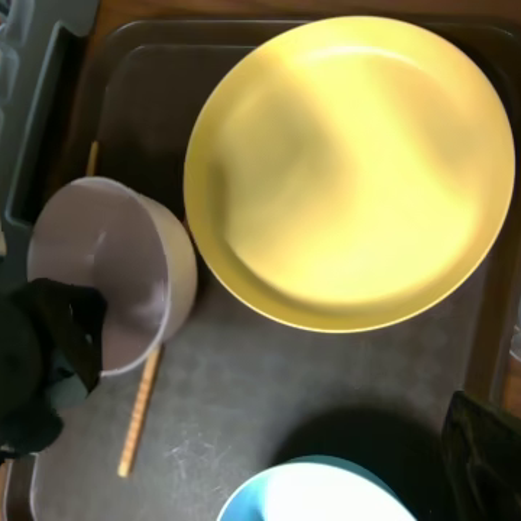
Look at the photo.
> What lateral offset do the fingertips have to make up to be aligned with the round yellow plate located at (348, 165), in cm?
8.6 cm to the right
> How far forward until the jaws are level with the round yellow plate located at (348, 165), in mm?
Approx. 214 mm
